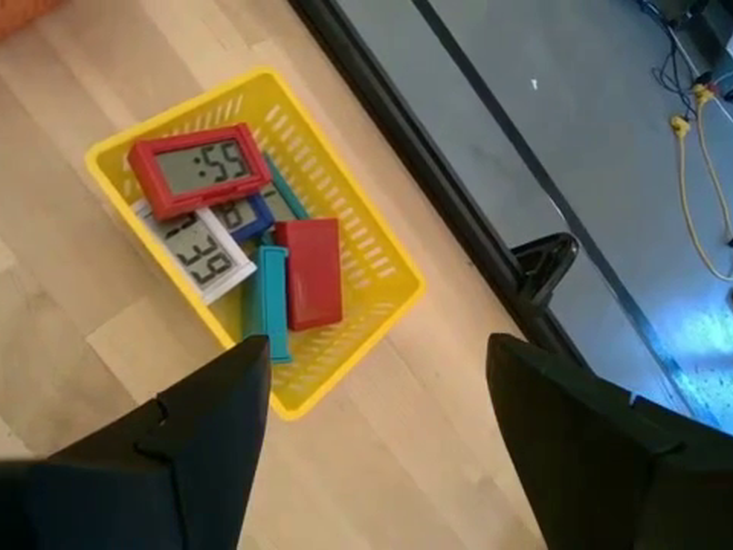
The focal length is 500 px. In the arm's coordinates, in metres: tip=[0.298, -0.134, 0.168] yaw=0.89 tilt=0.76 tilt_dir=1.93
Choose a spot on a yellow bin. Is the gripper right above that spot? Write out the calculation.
Yellow bin: pixel (377, 298)
Where the gripper would land: (209, 388)
Error right in the picture: about 0.090 m
Error up in the picture: about 0.054 m
Picture right, in the arm's axes = (cos(yaw), sin(yaw)) = (cos(0.89), sin(0.89)) = (0.629, 0.777)
Picture up, in the arm's axes = (-sin(yaw), cos(yaw)) = (-0.777, 0.629)
Move = error right * picture right + error up * picture up = 0.090 * (0.629, 0.777) + 0.054 * (-0.777, 0.629) = (0.015, 0.104) m
Target = tip + move = (0.298, -0.134) + (0.015, 0.104) = (0.313, -0.030) m
Length of the move = sqrt(0.015^2 + 0.104^2) = 0.105 m
Lined up (within 0.02 m)? 0.105 >= 0.02, so no
